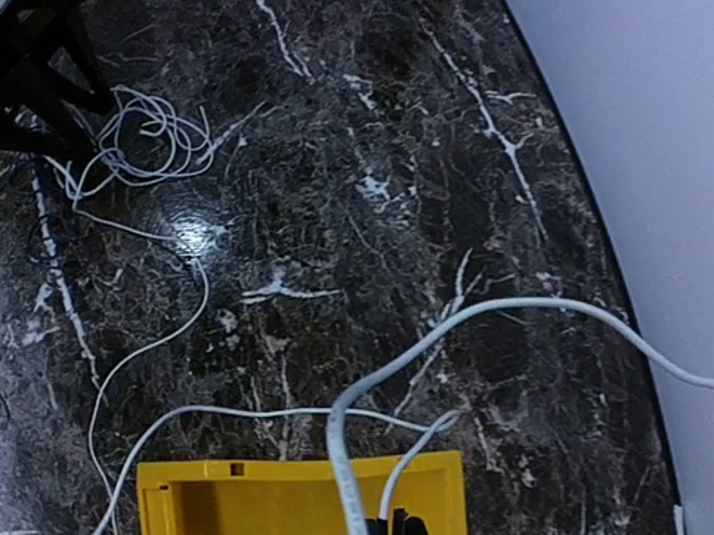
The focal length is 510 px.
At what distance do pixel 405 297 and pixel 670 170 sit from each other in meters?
0.297

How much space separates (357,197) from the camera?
40.0 centimetres

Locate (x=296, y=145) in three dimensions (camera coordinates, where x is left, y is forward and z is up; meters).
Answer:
(0.049, 0.400, 0.098)

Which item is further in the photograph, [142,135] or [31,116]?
[142,135]

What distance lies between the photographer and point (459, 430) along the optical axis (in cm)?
35.5

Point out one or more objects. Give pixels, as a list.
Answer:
- white cable [343, 481]

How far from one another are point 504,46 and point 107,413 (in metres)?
0.547

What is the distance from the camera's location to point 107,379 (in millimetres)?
293

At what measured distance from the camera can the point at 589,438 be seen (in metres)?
0.387

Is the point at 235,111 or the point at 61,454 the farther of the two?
the point at 235,111

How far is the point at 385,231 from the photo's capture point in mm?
396

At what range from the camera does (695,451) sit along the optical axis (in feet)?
1.327

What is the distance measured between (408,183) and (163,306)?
221 mm

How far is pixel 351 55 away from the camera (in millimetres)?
457

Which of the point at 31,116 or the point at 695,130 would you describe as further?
the point at 695,130

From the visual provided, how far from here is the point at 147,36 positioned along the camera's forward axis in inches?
15.54

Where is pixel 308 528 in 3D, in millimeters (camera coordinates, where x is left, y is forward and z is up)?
(33, 296, -167)

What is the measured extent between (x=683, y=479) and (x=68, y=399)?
55.4cm
